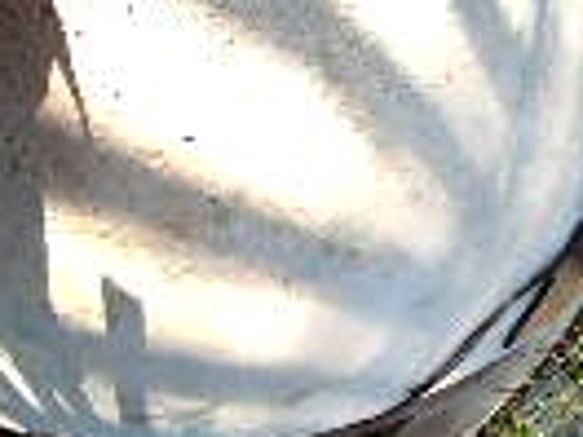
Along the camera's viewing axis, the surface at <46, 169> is 123 mm out.
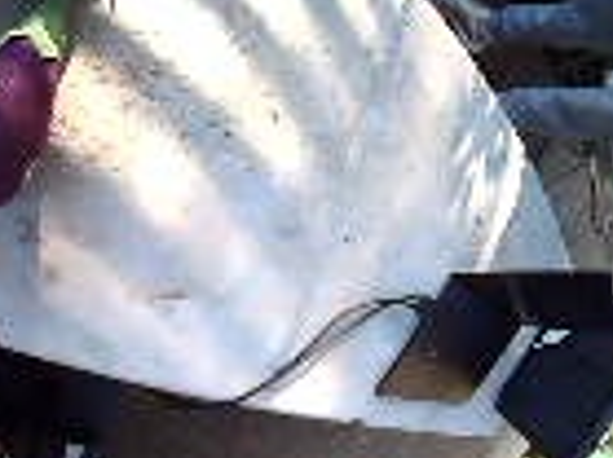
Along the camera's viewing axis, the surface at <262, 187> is 344 mm out.
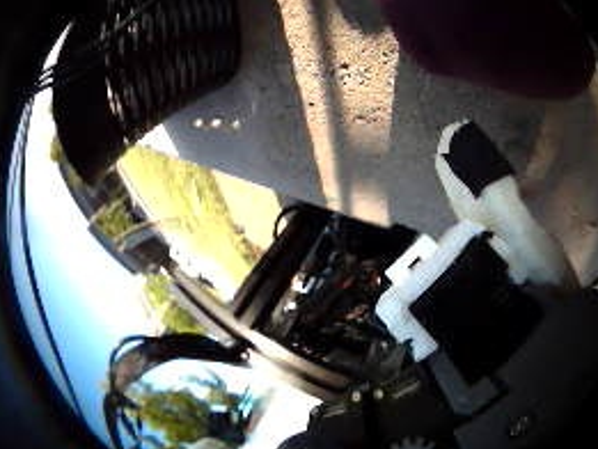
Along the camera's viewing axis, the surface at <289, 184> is 196 mm out.
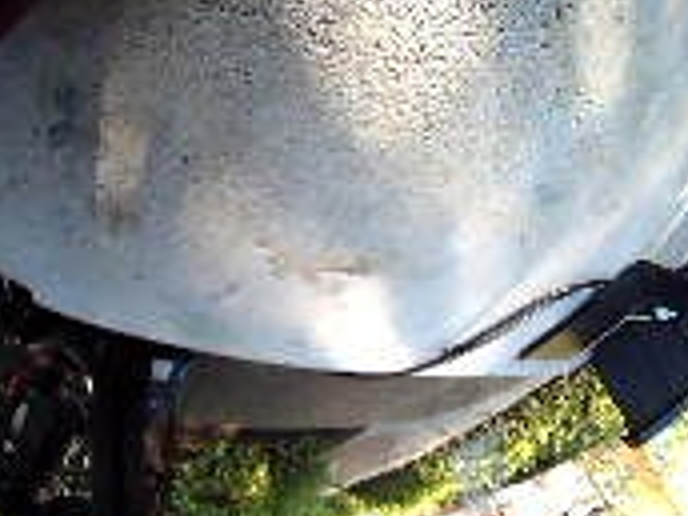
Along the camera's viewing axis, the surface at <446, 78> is 106 mm out.
